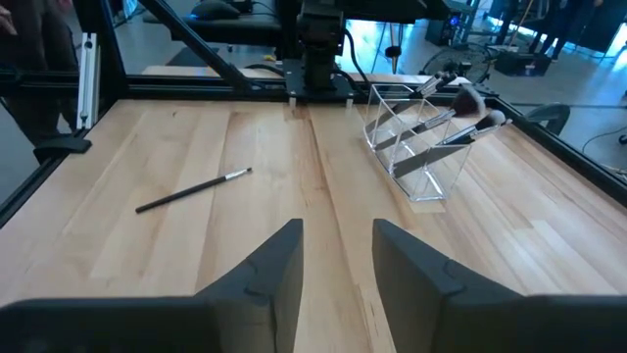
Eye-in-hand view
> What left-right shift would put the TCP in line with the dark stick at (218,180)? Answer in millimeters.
122 millimeters to the left
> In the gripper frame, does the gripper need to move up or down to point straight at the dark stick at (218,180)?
down
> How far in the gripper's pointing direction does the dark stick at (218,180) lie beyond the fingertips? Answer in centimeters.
approximately 26.0 centimeters
